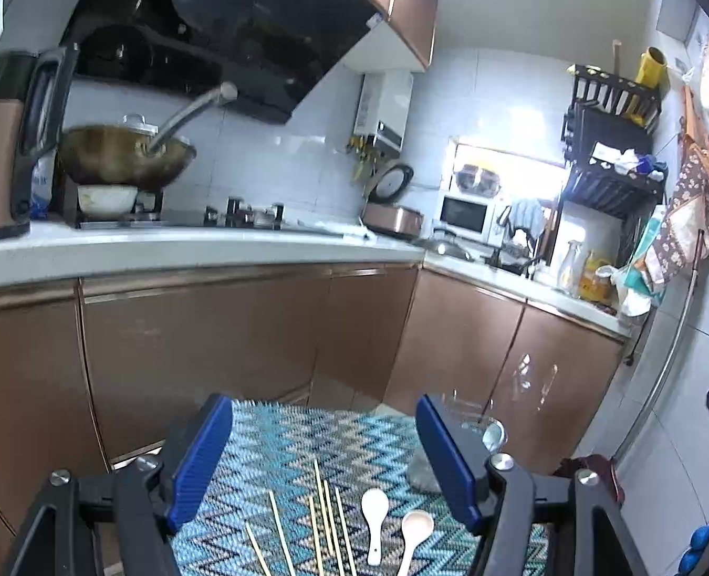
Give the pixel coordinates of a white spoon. x=375, y=515
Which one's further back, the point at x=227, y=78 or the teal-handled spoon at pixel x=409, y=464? not visible
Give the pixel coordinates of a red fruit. no red fruit visible
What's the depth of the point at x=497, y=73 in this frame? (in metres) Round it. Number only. 1.50
